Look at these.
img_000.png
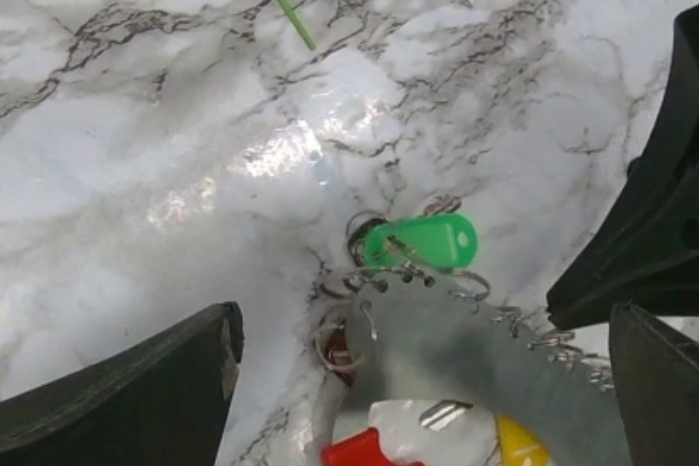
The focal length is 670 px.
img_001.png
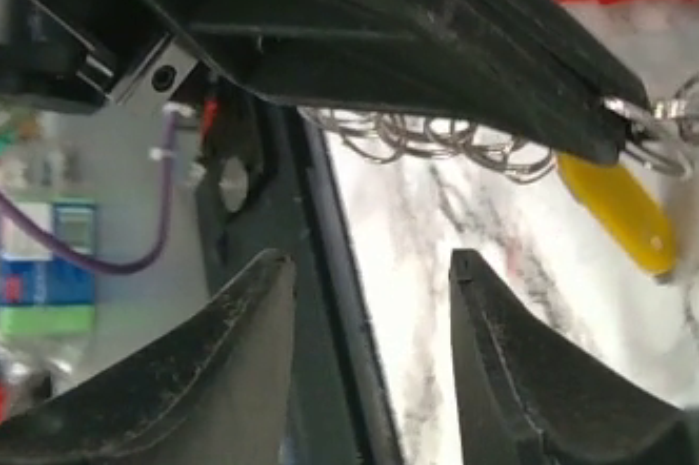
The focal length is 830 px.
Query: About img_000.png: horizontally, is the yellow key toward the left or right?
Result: Right.
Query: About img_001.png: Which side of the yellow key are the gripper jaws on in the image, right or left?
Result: Left.
